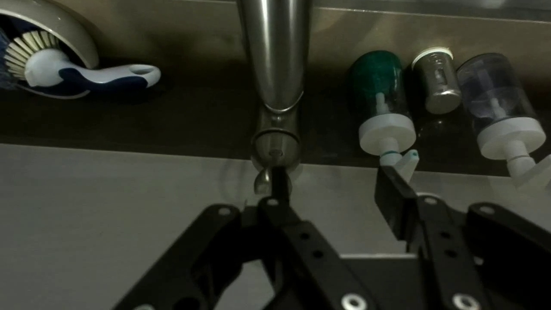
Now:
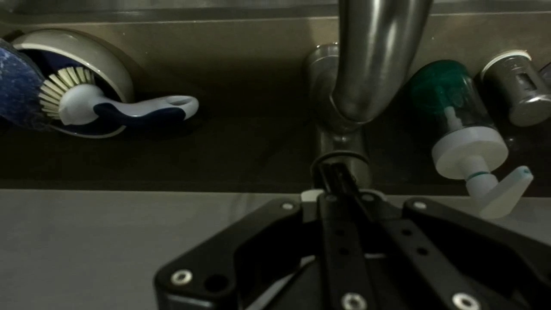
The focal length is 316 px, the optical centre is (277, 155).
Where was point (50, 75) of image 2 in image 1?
[15, 39]
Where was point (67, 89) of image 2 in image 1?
[32, 53]
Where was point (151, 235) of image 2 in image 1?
[115, 190]
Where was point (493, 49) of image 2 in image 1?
[422, 44]
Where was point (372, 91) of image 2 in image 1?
[279, 91]
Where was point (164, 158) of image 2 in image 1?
[128, 121]
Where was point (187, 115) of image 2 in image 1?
[149, 84]
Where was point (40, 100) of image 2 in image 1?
[6, 61]
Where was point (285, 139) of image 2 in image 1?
[241, 110]
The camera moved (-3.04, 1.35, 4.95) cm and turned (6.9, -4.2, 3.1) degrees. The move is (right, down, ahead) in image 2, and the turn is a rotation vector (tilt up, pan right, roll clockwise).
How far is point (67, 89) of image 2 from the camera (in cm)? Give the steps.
Same point in image 1: (32, 53)
Lens distortion: small
With the camera's turn undone = (32, 53) rotated by (-6.9, 4.2, -3.1) degrees = (69, 109)
Parallax in y = 109 − 89 = 20 px
Pixels from centre = 109 − 155 = -46 px
Depth = (focal length × move down − pixels from centre × move ahead) ÷ parallax = (316 × 1.35 − (-46) × 4.95) ÷ 20 = (426.6 − (-227.7)) ÷ 20 = 654.3 ÷ 20 = 32.7 cm
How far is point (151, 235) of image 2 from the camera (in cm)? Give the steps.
Same point in image 1: (115, 190)
Lens distortion: small
With the camera's turn undone = (115, 190) rotated by (-6.9, 4.2, -3.1) degrees = (143, 235)
Parallax in x = 143 − 151 = -8 px, too small to triangulate
Estimated depth ≈ 35.5 cm
